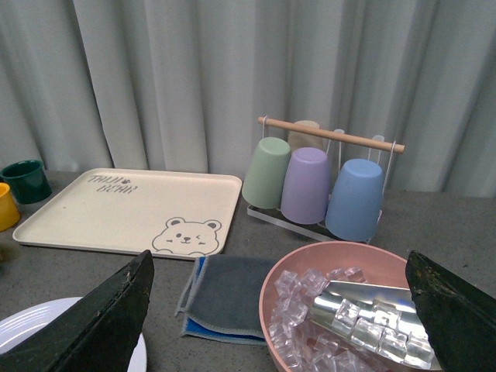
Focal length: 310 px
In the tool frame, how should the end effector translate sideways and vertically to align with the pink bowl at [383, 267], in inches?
Right by 6.1 in and down by 7.8 in.
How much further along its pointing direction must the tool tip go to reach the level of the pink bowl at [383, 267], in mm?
200 mm.
